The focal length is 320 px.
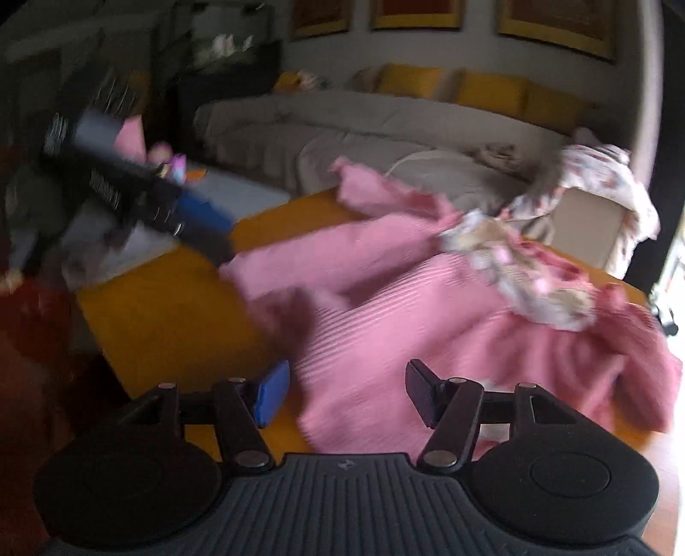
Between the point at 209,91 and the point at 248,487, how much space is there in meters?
2.743

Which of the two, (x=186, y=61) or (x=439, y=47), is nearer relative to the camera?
(x=439, y=47)

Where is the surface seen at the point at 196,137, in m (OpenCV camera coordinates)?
(-1.153, -1.189, 2.070)

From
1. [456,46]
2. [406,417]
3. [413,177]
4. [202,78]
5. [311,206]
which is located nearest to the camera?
[406,417]

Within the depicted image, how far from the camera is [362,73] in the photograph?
1819 mm

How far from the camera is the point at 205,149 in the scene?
2054 mm

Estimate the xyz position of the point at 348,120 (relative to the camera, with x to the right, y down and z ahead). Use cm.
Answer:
(1.7, -111.9, 188.8)

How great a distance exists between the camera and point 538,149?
1.201 meters

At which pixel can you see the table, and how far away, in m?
(171, 308), 0.259 m

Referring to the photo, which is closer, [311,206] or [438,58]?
[311,206]

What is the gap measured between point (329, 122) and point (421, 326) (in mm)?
2117

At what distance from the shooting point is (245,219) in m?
0.434

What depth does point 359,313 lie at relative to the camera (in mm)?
198

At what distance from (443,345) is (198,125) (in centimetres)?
249.7

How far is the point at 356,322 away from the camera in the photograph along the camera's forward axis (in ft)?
0.636

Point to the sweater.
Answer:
[407, 324]

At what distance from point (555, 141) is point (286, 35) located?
243.8 cm

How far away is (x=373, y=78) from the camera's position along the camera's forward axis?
1.801m

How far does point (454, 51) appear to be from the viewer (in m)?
1.428
